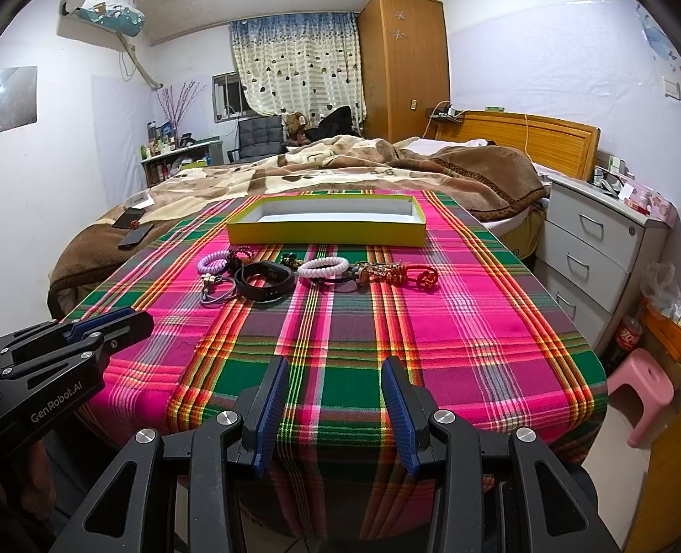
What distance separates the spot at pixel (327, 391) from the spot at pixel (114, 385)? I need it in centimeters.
about 17.9 cm
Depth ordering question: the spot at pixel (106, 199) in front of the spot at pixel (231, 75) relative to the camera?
yes
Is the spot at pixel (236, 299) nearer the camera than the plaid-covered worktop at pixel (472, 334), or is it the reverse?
the plaid-covered worktop at pixel (472, 334)
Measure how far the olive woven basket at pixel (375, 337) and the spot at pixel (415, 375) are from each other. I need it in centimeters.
olive woven basket not found
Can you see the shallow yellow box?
yes
